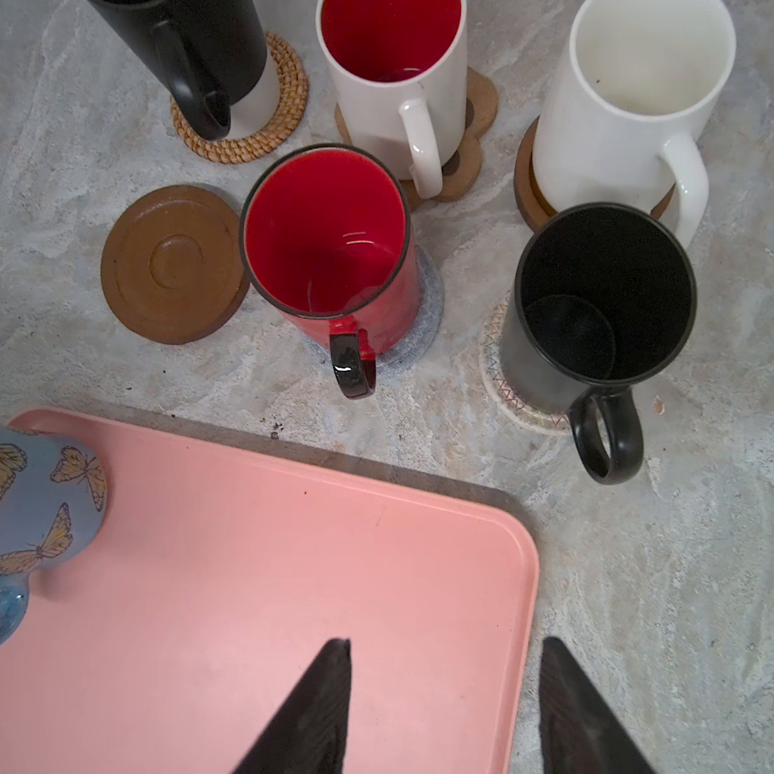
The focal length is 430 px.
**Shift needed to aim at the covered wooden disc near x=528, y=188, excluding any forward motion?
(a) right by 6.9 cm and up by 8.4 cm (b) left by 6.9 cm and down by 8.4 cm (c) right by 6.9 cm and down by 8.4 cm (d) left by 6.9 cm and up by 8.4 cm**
(a)

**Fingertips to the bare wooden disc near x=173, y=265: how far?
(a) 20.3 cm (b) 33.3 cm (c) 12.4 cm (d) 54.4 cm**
(b)

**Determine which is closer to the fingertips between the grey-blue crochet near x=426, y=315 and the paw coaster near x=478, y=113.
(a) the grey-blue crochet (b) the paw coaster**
(a)

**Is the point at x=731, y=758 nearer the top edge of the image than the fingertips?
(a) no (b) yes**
(a)

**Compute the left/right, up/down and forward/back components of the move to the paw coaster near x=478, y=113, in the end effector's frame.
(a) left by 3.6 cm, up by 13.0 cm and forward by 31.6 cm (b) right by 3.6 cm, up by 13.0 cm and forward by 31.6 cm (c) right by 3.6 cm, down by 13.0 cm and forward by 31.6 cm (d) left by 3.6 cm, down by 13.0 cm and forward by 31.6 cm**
(b)

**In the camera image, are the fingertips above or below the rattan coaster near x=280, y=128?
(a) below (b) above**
(a)

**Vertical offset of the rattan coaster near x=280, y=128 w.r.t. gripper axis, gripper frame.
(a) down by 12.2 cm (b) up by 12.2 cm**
(b)

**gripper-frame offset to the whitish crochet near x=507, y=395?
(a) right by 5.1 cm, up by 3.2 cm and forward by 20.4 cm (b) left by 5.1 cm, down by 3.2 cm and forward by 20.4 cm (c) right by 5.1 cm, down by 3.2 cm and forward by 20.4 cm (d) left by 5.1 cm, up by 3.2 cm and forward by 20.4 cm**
(c)

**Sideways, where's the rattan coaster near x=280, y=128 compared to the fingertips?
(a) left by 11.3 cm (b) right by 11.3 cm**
(a)

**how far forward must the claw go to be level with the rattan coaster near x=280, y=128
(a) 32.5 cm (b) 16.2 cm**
(a)

